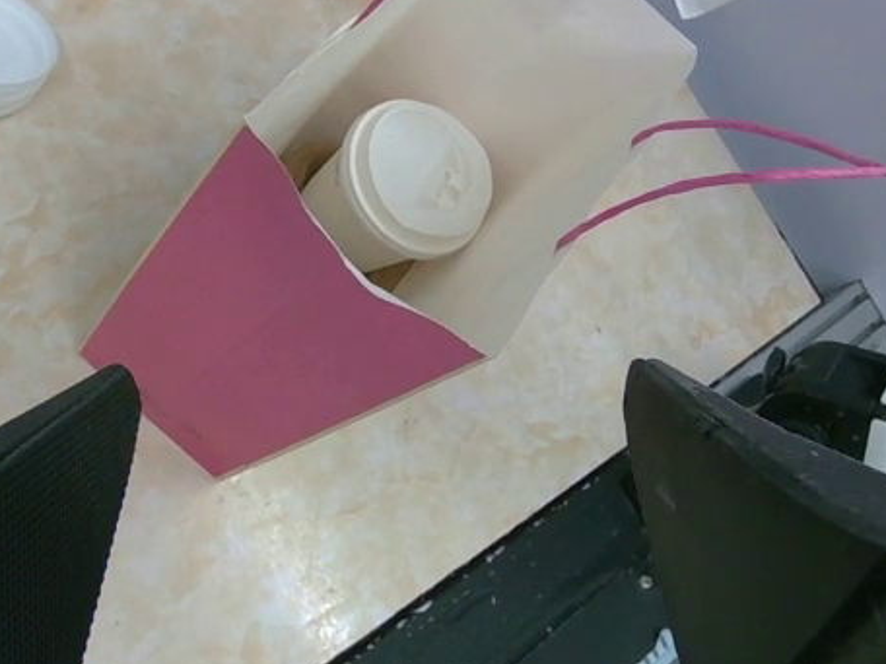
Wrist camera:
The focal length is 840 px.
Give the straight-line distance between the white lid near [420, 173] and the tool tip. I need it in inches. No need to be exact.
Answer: Estimated at 12 inches.
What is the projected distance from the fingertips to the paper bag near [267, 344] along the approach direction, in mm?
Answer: 108 millimetres more.
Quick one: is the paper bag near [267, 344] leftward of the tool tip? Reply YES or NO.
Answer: YES.
